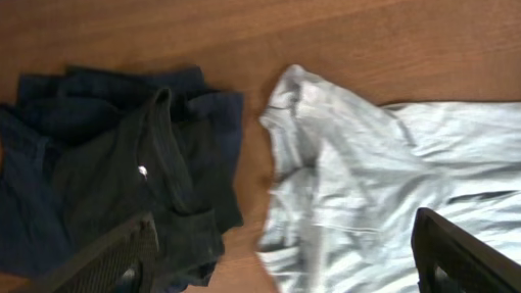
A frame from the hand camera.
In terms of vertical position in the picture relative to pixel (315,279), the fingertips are further up.
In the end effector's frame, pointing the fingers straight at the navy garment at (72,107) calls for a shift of 0.257 m left and 0.099 m down.
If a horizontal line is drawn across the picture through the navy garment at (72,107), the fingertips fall below it.
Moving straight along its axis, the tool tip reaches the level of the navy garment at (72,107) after 0.283 m.
